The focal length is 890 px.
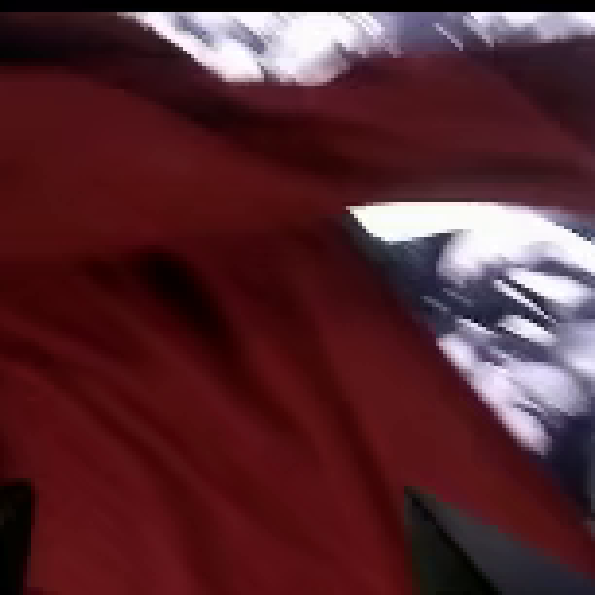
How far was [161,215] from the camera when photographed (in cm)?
32.1

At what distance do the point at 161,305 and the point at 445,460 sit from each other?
120mm

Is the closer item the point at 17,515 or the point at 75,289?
the point at 17,515

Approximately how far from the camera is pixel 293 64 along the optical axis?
0.926 feet

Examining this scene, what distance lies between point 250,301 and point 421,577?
17.9cm

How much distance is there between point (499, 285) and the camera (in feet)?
0.959

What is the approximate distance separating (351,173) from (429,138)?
0.091 feet

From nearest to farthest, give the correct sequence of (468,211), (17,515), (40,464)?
(17,515), (468,211), (40,464)

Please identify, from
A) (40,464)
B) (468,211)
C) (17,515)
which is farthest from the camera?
(40,464)

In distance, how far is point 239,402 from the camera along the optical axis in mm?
341

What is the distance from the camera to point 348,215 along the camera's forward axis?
11.84 inches

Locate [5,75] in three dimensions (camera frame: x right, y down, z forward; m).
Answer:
(-0.103, -0.079, 0.316)

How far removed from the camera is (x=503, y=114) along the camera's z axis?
265 mm

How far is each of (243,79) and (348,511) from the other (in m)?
0.162

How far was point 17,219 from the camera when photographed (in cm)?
33.7

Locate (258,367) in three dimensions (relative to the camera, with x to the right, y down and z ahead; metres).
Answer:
(-0.014, 0.026, 0.331)

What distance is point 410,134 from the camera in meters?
0.277

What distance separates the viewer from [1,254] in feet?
1.152

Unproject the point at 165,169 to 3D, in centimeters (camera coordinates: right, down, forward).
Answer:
(-4.5, -4.4, 30.7)

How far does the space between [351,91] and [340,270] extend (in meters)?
0.061

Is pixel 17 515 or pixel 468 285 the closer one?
pixel 17 515

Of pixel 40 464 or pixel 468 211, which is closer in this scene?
pixel 468 211
